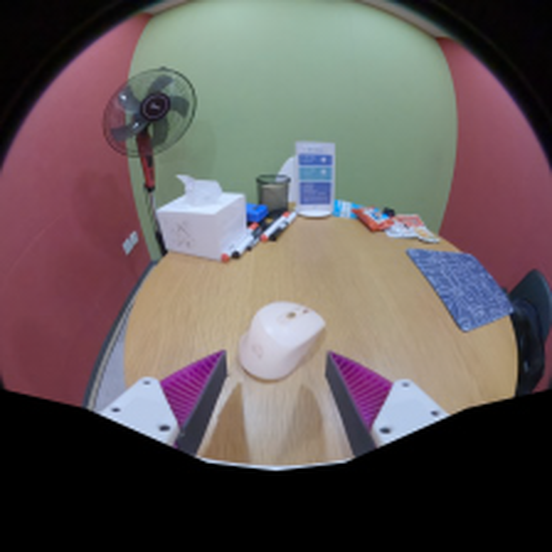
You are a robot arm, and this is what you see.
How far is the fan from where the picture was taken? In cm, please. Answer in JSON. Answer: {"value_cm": 60}
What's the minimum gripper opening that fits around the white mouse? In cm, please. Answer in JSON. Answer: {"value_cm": 7}
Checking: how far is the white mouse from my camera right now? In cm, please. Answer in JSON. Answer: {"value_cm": 21}
